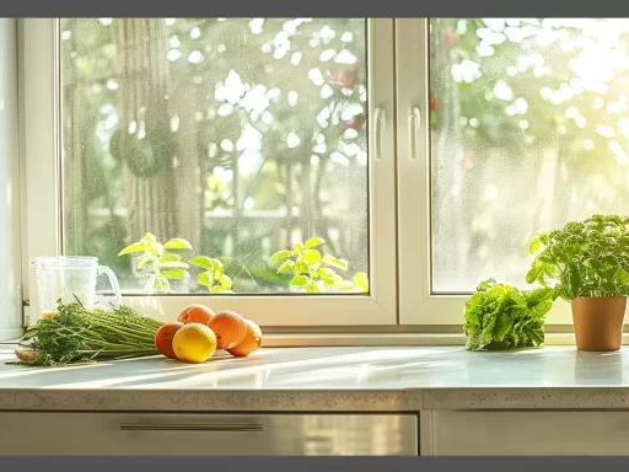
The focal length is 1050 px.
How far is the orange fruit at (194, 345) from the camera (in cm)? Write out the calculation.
Endpoints: (171, 343), (217, 343)
True size ≈ 8.9 cm
Size in the image = 217 − 171 = 46 px
Distance = focal length × true size ÷ size in the image = 1050 × 8.9 ÷ 46 = 203.2 cm
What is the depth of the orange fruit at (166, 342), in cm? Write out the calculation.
Endpoints: (168, 322), (168, 358)
True size ≈ 7.2 cm
Size in the image = 358 − 322 = 36 px
Distance = focal length × true size ÷ size in the image = 1050 × 7.2 ÷ 36 = 210.0 cm
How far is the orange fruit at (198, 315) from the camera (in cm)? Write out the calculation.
Endpoints: (179, 313), (214, 315)
True size ≈ 7.2 cm
Size in the image = √((214 − 179)² + (315 − 313)²) = 35 px
Distance = focal length × true size ÷ size in the image = 1050 × 7.2 ÷ 35 = 216.0 cm
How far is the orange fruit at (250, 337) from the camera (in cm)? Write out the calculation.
Endpoints: (252, 321), (233, 356)
True size ≈ 8.3 cm
Size in the image = √((252 − 233)² + (356 − 321)²) = 40 px
Distance = focal length × true size ÷ size in the image = 1050 × 8.3 ÷ 40 = 217.9 cm
